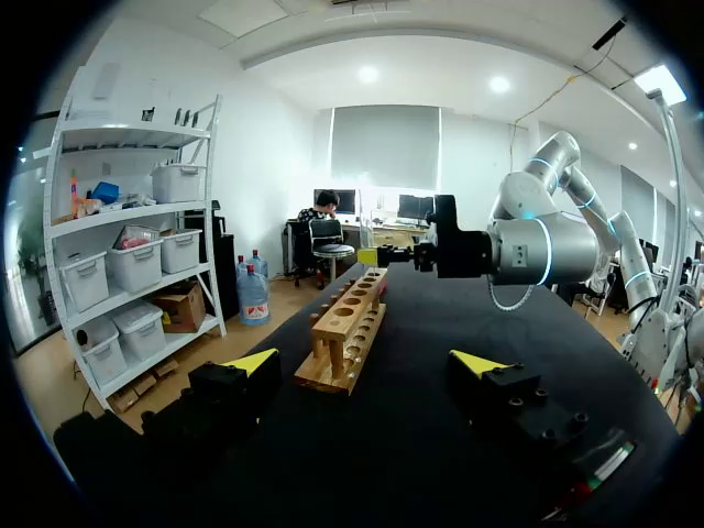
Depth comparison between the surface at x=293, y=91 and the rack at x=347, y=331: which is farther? The surface at x=293, y=91
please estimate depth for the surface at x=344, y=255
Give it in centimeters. 190.9 cm
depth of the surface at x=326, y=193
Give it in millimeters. 2218 mm
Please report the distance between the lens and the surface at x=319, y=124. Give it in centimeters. 284.4 cm
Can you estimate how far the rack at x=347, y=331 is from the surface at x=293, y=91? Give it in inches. 119.1 in
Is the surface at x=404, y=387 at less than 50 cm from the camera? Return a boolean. True
